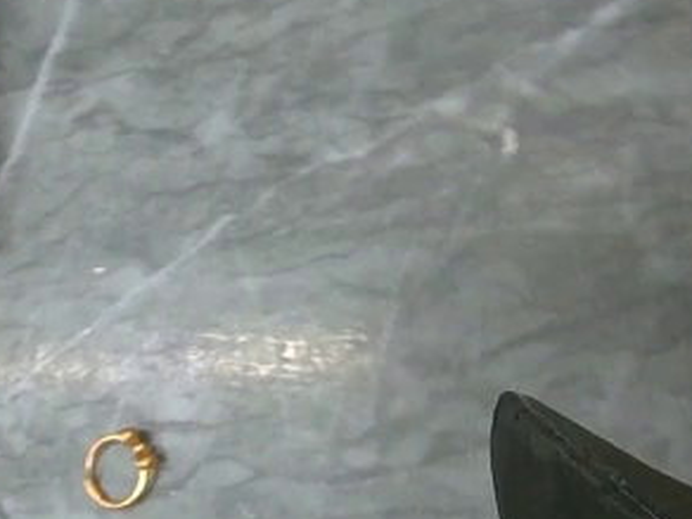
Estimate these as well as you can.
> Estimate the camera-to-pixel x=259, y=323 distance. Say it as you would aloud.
Two hundred seventy-one millimetres
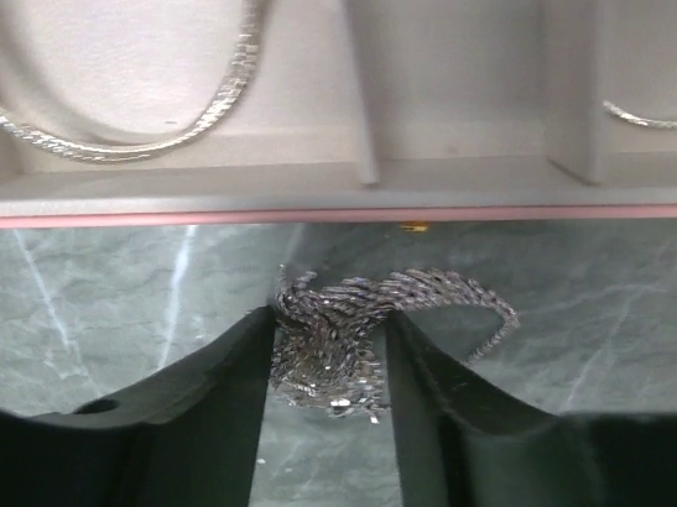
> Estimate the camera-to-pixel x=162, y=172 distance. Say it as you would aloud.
One hundred twenty-five millimetres
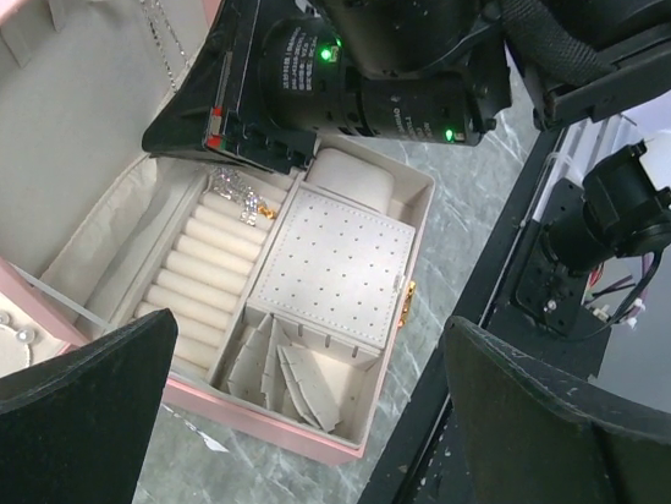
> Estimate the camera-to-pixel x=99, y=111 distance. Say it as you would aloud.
Two hundred thirty-seven millimetres
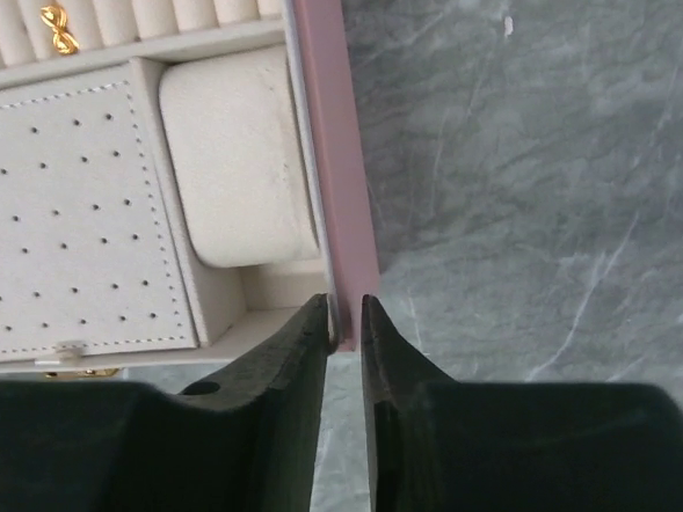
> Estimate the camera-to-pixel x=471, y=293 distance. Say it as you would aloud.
Two hundred twenty-one millimetres
